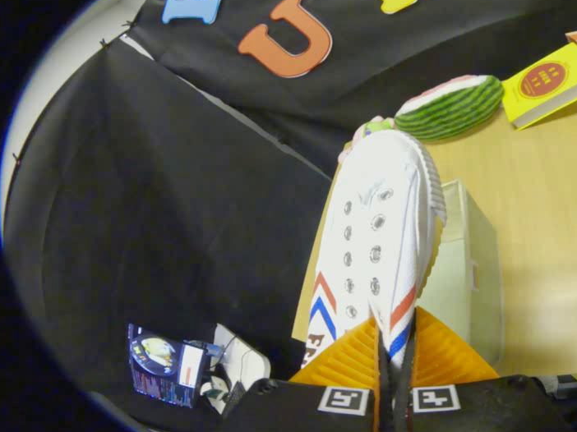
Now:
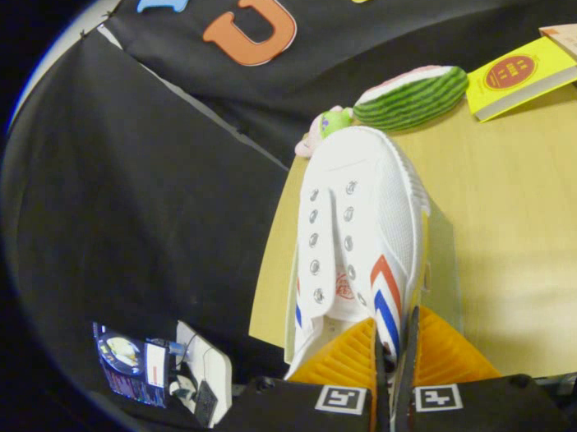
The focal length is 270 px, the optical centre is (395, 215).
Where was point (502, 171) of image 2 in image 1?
[540, 177]
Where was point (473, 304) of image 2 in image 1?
[514, 304]
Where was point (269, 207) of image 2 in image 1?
[312, 214]
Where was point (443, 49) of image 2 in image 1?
[475, 58]
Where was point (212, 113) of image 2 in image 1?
[253, 124]
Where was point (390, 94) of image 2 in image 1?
[431, 104]
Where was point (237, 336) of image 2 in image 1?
[279, 338]
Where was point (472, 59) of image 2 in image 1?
[504, 67]
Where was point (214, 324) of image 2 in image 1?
[254, 326]
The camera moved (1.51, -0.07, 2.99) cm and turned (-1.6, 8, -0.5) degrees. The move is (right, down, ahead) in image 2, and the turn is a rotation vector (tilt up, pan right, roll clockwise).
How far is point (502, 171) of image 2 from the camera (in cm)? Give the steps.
In image 1: (540, 177)
Lens distortion: too large to triangulate
Depth by eye ≈ 46.8 cm
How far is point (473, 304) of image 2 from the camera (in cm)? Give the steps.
In image 1: (514, 304)
Lens distortion: too large to triangulate
Depth by eye ≈ 38.1 cm
